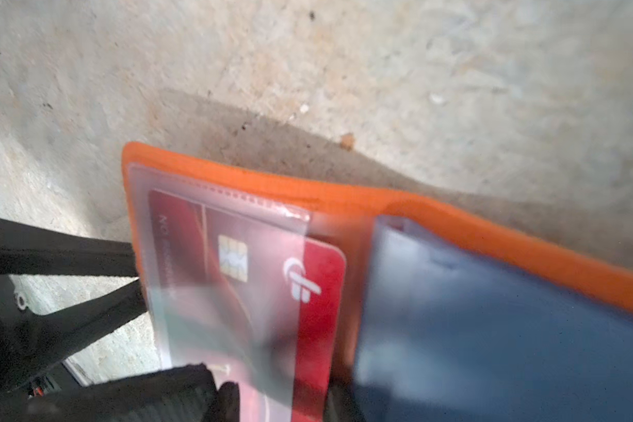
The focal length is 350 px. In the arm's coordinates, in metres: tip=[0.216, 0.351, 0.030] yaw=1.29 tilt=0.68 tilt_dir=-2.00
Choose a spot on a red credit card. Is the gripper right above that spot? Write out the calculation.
Red credit card: at (321, 277)
Spot straight below the gripper: (274, 399)
Offset right in the image ≈ 0.012 m
Offset up in the image ≈ 0.040 m
Image right, in the arm's axes = (cos(yaw), sin(yaw)) = (cos(1.29), sin(1.29)) = (0.277, 0.961)
Image up, in the arm's axes = (-sin(yaw), cos(yaw)) = (-0.961, 0.277)
Move = offset right * image right + offset up * image up = 0.012 * (0.277, 0.961) + 0.040 * (-0.961, 0.277) = (-0.035, 0.023) m
Goal = tip + move = (0.216, 0.351) + (-0.035, 0.023) = (0.181, 0.374) m
Distance to move = sqrt((-0.035)^2 + 0.023^2) = 0.042 m
Lined up (within 0.02 m)? 0.042 >= 0.02, so no
